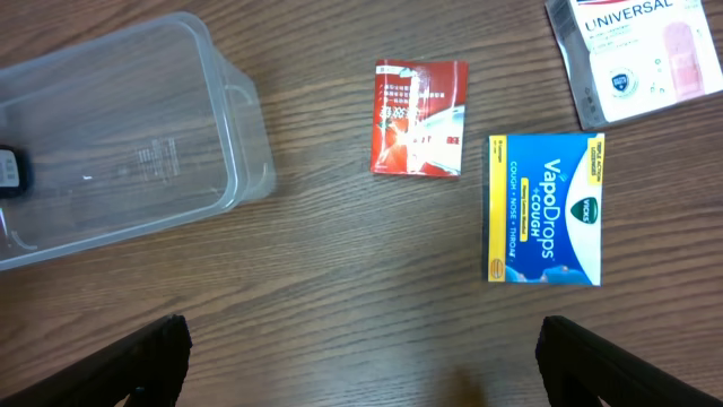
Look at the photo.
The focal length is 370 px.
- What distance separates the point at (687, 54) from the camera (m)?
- The depth is 0.247 m.
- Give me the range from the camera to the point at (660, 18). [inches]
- Looks like 9.8 in.
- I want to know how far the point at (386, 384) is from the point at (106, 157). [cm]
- Around 34.4 cm, point to point.
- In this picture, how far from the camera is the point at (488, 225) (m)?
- The camera is 0.284 m from the point at (488, 225).
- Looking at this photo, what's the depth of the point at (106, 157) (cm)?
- It's roughly 35.8 cm from the lens.
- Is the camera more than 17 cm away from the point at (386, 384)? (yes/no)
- Yes.
